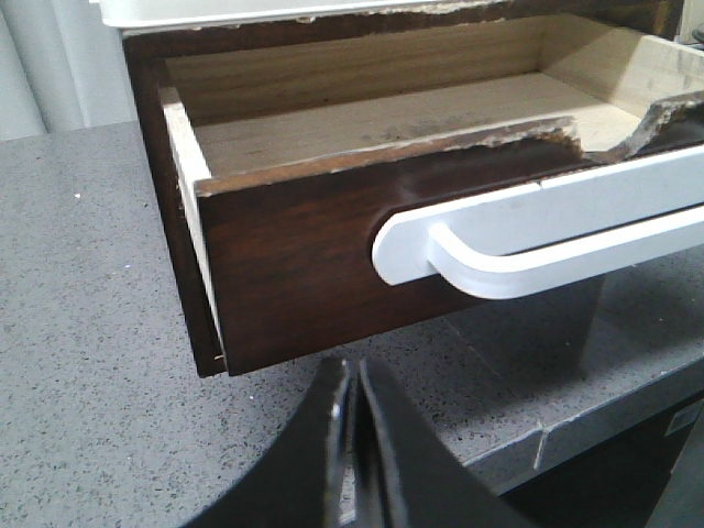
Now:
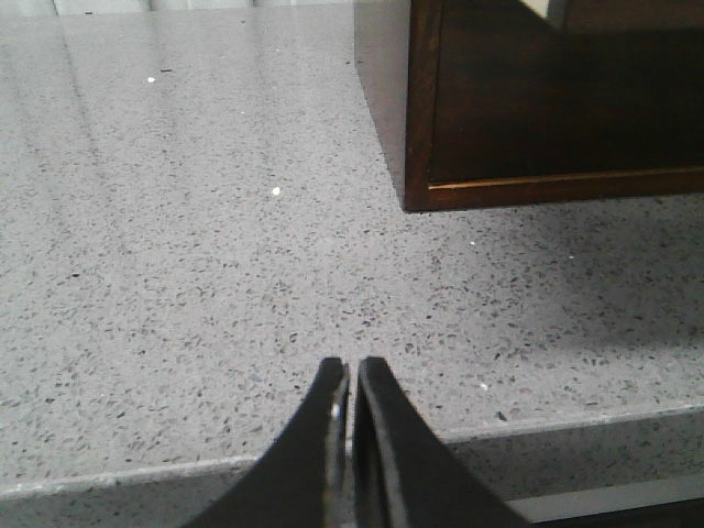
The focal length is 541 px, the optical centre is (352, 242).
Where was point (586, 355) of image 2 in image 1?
hidden
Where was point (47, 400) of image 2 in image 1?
out of view
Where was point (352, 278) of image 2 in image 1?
[160, 455]
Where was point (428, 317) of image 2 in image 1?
[218, 477]
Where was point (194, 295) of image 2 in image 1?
[33, 504]
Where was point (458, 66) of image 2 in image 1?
hidden
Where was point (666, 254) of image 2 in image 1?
hidden
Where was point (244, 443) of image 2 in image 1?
out of view
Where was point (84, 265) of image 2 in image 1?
out of view
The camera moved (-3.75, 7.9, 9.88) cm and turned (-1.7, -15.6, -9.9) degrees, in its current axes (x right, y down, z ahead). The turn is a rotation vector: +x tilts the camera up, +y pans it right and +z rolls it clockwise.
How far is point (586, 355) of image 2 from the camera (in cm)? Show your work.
Match in image 1: hidden, so can't triangulate
Depth: about 18.2 cm
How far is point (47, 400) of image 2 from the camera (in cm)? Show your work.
Match in image 1: out of view, so can't triangulate
Depth: about 17.3 cm
